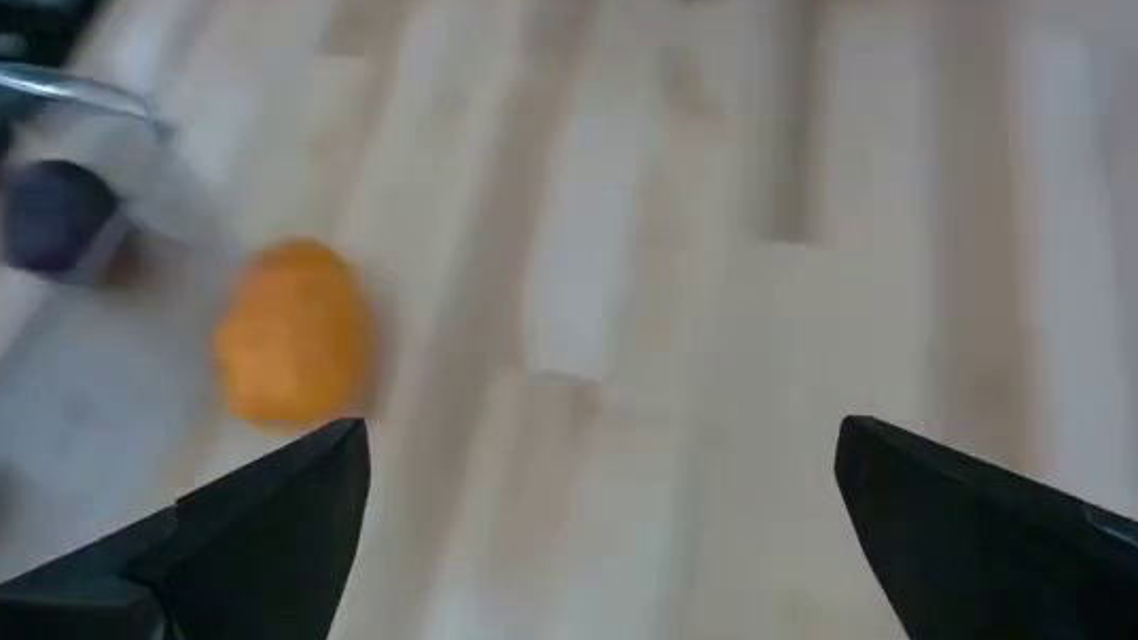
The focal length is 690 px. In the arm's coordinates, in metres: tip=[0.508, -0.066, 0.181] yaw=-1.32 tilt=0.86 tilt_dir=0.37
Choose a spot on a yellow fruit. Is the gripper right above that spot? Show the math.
Yellow fruit: pixel (295, 329)
Spot straight below the gripper: (631, 603)
Offset right in the picture ~ -0.130 m
Offset up in the picture ~ 0.101 m
Picture right, in the arm's axes = (cos(yaw), sin(yaw)) = (cos(-1.32), sin(-1.32)) = (0.248, -0.969)
Picture up, in the arm's axes = (-sin(yaw), cos(yaw)) = (0.969, 0.248)
Move = offset right * picture right + offset up * picture up = -0.130 * (0.248, -0.969) + 0.101 * (0.969, 0.248) = (0.066, 0.151) m
New position = tip + move = (0.508, -0.066) + (0.066, 0.151) = (0.574, 0.085) m
Length of the move = sqrt(0.066**2 + 0.151**2) = 0.165 m
Lined up (within 0.02 m)? 0.165 >= 0.02, so no
